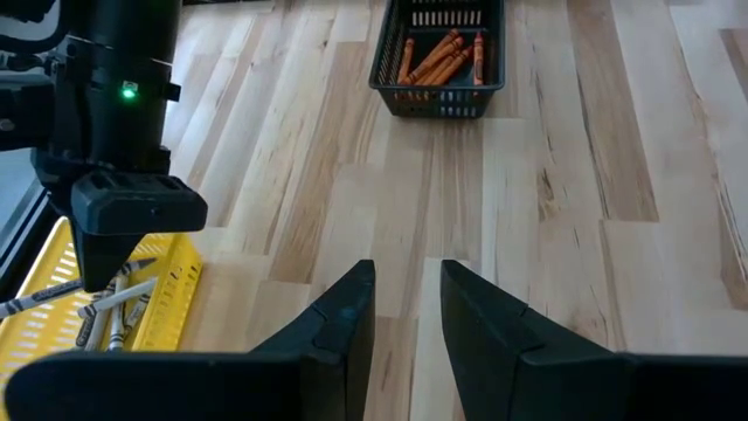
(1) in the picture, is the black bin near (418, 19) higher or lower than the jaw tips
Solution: higher
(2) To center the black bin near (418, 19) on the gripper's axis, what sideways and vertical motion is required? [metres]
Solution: right: 0.035 metres / up: 0.115 metres
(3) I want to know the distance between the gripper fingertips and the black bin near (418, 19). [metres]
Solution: 0.387 metres
